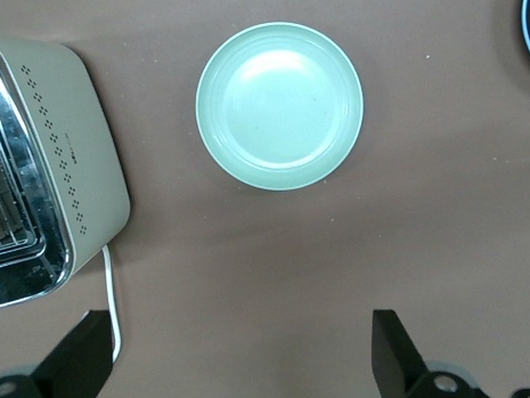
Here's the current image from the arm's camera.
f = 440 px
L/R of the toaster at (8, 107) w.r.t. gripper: left
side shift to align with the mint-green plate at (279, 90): right 2.0 cm
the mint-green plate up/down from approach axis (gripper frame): up 10.3 cm
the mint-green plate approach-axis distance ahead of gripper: 38.4 cm
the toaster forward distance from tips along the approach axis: 21.5 cm
